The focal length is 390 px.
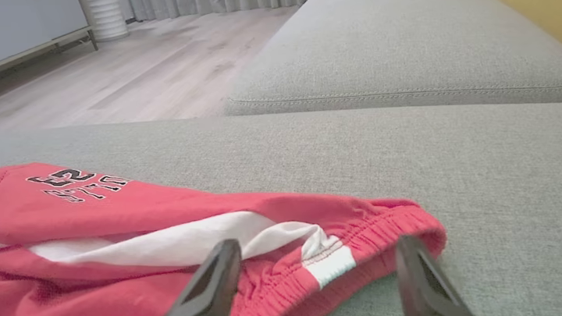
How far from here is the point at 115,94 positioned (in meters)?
1.95

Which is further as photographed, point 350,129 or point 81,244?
point 350,129

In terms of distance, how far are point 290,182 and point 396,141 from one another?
0.309ft

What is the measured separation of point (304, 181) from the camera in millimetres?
255

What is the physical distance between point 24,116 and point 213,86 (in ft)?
2.82

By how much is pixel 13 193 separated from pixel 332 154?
0.21 metres

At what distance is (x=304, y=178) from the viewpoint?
0.26m

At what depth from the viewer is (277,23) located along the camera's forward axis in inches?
116.40

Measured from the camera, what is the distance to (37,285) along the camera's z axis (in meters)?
0.17

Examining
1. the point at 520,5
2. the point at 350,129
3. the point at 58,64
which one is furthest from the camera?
the point at 58,64

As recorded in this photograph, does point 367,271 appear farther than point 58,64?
No

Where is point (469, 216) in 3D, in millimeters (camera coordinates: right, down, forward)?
(103, 31, 201)

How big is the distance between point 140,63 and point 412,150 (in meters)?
2.41

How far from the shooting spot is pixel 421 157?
26.6 cm

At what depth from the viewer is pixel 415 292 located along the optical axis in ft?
0.27

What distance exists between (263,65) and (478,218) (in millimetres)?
514

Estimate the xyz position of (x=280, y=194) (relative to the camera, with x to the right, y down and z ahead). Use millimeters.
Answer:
(0, 17, 181)

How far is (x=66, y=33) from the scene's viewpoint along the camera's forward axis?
2700 millimetres

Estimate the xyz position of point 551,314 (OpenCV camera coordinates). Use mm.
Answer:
(113, 64, 143)

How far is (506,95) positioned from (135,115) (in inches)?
56.90

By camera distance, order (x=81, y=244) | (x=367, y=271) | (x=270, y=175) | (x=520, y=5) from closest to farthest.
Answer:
(x=367, y=271) < (x=81, y=244) < (x=270, y=175) < (x=520, y=5)

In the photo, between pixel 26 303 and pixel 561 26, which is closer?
pixel 26 303

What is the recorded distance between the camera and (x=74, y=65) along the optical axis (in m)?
2.63
